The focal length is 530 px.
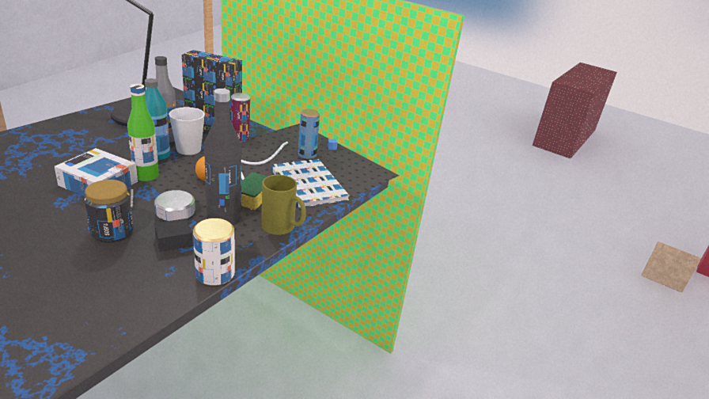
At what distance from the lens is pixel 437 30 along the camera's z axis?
1475mm

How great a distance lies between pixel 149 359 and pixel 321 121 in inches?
41.78

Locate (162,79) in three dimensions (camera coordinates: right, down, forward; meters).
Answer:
(-0.508, -0.317, 1.412)

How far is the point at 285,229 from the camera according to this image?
1.181 m

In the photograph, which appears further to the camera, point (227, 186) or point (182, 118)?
point (182, 118)

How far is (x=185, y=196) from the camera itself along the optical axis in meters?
1.205

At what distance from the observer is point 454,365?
2073 mm

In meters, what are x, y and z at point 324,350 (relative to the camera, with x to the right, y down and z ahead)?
(-0.115, 0.583, 2.064)

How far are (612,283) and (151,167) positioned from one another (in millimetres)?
2273

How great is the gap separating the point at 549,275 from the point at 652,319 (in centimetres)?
47.8

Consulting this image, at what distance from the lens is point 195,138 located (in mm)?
1425

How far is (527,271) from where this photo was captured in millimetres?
2649

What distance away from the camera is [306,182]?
4.476ft

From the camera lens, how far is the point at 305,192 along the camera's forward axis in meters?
1.321

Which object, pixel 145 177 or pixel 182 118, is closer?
pixel 145 177

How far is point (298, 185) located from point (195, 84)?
1.528 ft

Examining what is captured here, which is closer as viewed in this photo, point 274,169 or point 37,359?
point 37,359
